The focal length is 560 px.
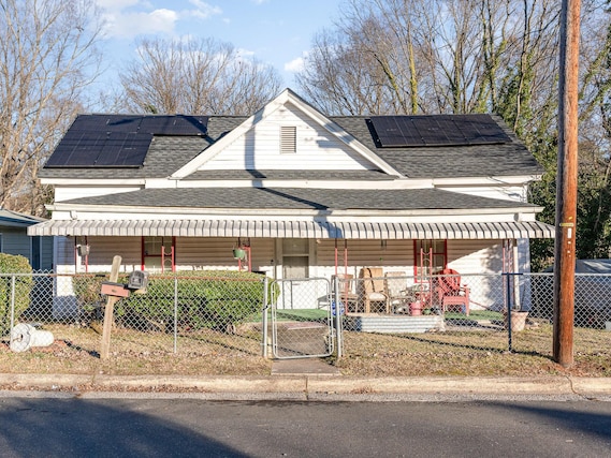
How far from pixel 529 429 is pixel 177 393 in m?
4.03

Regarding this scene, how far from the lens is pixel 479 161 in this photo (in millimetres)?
15864

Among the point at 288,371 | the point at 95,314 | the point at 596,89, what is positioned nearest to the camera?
the point at 288,371

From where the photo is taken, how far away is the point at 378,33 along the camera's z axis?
32298 mm

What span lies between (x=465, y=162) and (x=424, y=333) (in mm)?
6856

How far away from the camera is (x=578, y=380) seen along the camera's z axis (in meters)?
7.23

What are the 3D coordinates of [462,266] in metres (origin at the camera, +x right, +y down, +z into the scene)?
(4.02, 0.96, 14.48)

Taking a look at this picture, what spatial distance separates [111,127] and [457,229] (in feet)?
37.1

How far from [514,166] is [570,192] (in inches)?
304

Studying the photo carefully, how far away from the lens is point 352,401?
264 inches

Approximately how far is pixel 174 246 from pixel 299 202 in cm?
315

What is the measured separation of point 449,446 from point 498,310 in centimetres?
953

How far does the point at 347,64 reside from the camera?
35.4 m

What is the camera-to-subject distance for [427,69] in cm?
3144

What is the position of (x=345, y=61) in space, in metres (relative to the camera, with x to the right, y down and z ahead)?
(2.50, -10.58, 35.45)

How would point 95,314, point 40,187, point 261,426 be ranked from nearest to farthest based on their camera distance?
point 261,426
point 95,314
point 40,187

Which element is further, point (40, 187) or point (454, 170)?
point (40, 187)

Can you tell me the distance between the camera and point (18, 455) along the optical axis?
4843 millimetres

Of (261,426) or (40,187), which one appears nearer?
(261,426)

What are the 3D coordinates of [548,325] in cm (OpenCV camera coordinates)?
(499, 199, 1165)

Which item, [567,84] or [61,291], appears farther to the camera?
[61,291]

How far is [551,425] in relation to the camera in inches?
229

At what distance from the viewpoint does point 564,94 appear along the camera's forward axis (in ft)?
25.6
